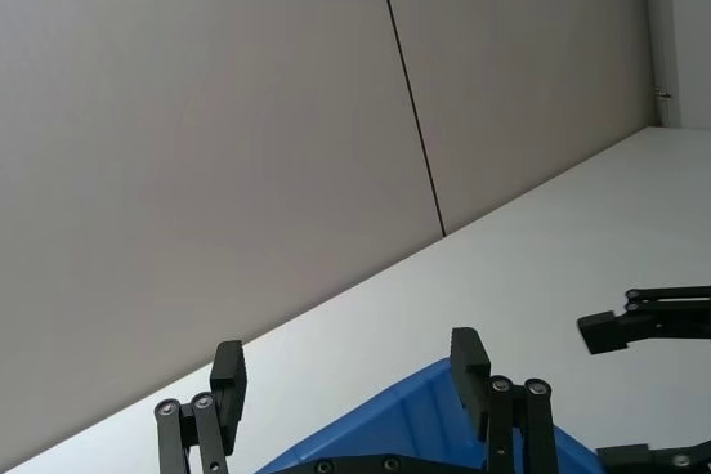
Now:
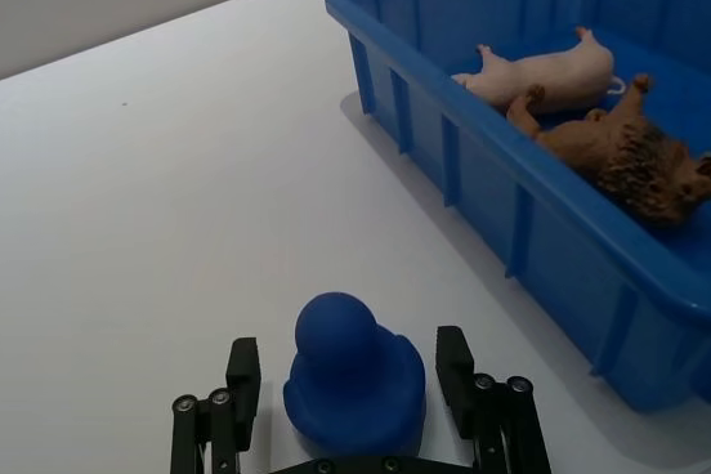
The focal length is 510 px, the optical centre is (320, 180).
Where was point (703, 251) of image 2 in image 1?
out of view
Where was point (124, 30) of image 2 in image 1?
[58, 442]
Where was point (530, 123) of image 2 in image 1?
out of view
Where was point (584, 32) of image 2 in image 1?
out of view
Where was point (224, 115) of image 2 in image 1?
out of view
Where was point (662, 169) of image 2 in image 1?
out of view
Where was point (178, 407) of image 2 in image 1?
on the gripper
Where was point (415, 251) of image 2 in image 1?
out of view
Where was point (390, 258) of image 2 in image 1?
out of view
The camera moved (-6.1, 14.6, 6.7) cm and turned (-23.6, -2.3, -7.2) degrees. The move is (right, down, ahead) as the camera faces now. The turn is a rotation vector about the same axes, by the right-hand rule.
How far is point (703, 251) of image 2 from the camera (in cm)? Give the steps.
Match in image 1: out of view, so can't triangulate
Estimated depth ≈ 18.4 cm
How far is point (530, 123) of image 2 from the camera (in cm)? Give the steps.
Match in image 1: out of view, so can't triangulate
Estimated depth ≈ 21.7 cm
